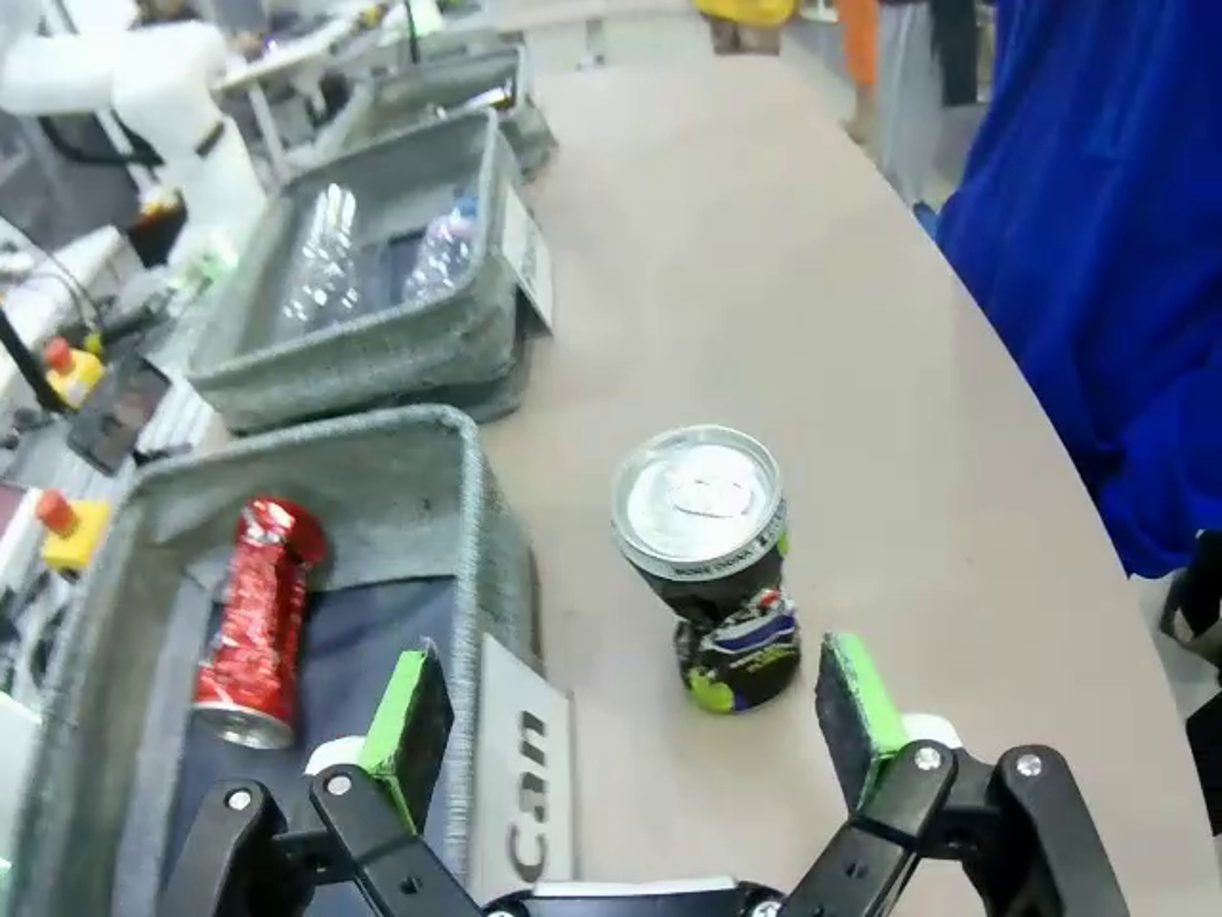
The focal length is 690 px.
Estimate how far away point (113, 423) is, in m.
0.591
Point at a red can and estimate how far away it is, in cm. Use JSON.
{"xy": [249, 679], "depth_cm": 27.4}
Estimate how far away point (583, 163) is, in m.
0.689
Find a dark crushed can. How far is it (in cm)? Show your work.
Pixel: (697, 501)
Edge pixels: (643, 576), (782, 561)
Size in the image = √((782 − 643)² + (576 − 561)²) = 140 px
Real size ≈ 4.4 cm
Depth = focal length × real size ÷ size in the image = 690 × 4.4 ÷ 140 = 21.7 cm
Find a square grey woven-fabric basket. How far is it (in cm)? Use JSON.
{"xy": [401, 488], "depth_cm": 35.4}
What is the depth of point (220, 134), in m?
0.763
